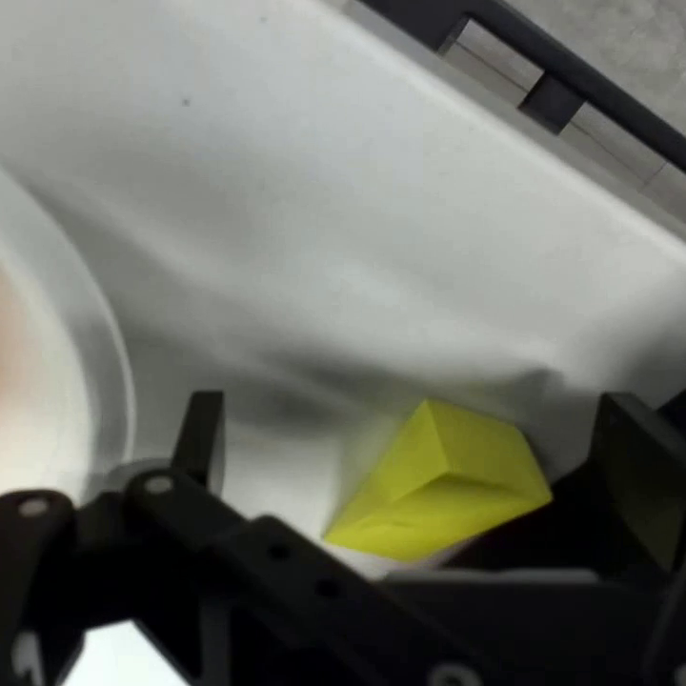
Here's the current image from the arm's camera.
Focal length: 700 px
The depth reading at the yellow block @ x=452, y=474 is 156 mm.
